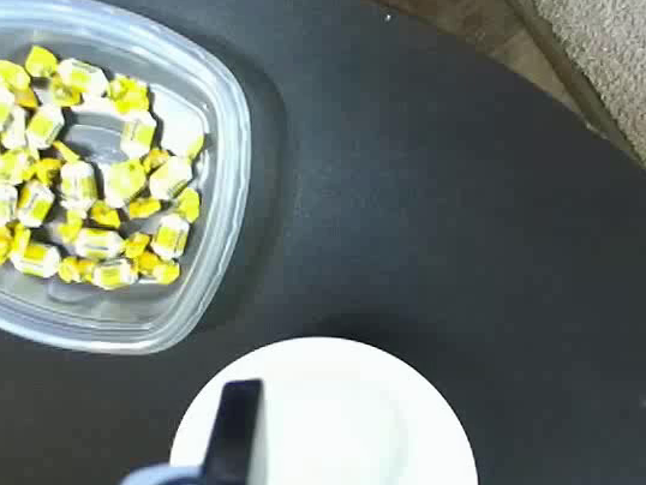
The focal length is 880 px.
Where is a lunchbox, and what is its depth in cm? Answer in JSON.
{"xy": [232, 178], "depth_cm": 44.4}
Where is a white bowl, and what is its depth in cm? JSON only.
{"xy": [366, 430], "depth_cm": 50.8}
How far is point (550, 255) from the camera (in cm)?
49.9
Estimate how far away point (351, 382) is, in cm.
50.0
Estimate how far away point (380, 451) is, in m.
0.507
